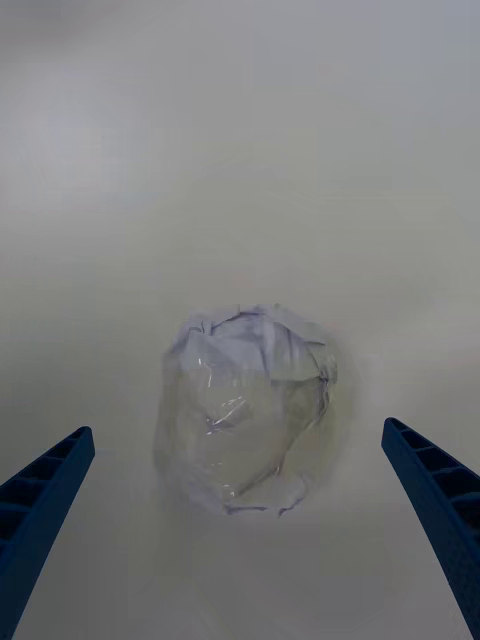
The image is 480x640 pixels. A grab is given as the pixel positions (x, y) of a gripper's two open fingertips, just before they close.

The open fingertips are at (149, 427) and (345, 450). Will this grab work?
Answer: Yes

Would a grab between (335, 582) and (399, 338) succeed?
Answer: No

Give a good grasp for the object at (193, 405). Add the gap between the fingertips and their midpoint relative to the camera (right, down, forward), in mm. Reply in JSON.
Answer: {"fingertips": [[202, 525], [279, 301]], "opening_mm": 90, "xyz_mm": [3, 33, 152]}

